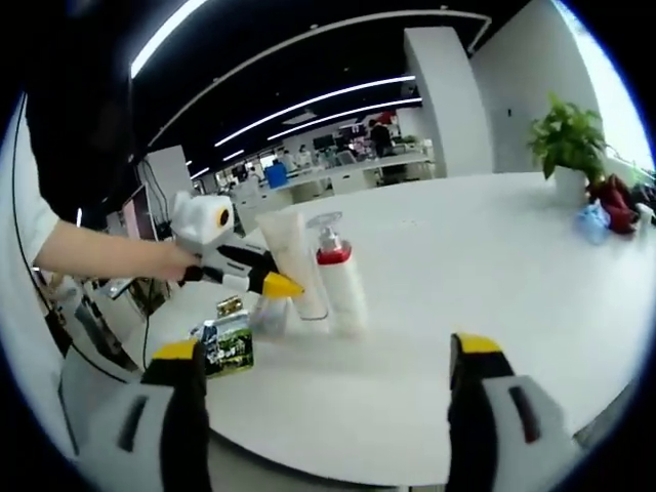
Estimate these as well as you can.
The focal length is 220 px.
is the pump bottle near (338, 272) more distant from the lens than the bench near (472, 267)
No
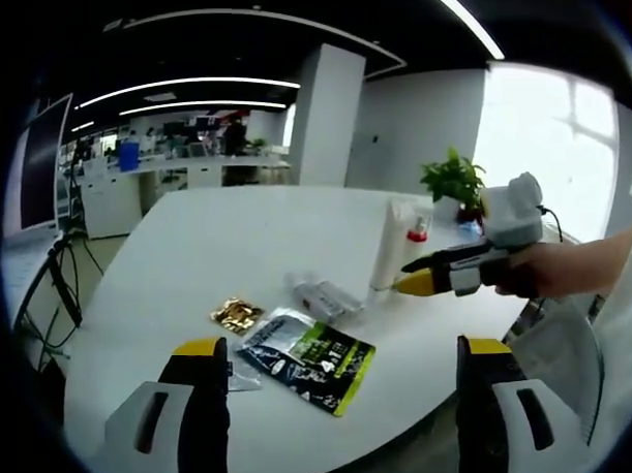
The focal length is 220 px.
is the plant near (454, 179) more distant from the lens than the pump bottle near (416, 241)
Yes
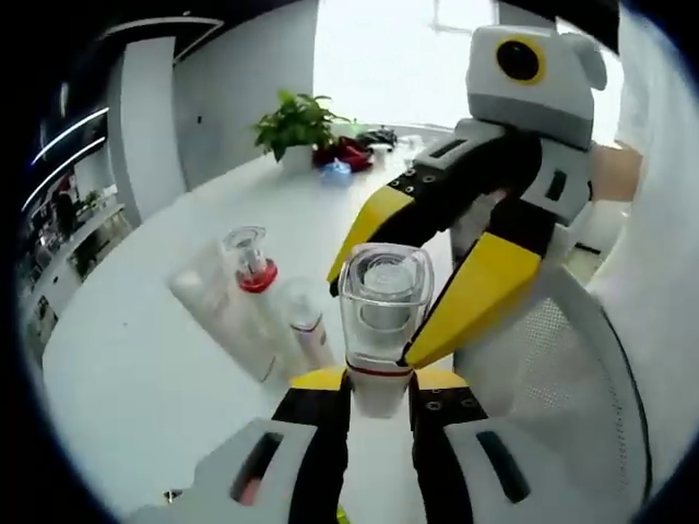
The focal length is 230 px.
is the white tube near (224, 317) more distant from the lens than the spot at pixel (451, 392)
Yes
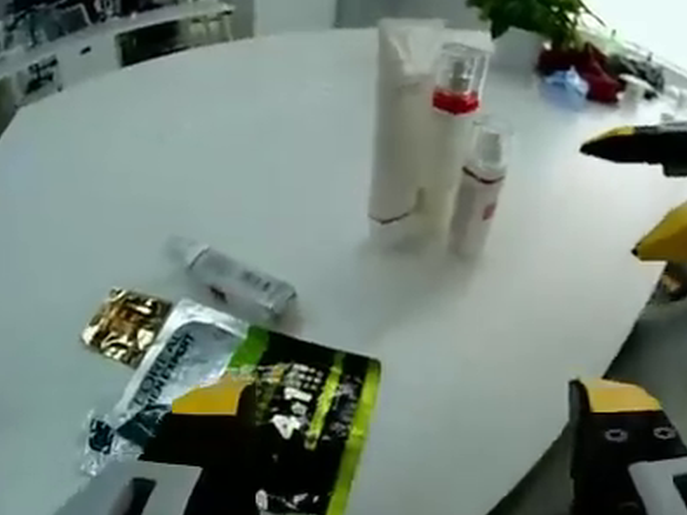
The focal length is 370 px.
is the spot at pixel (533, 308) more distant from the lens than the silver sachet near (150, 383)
Yes
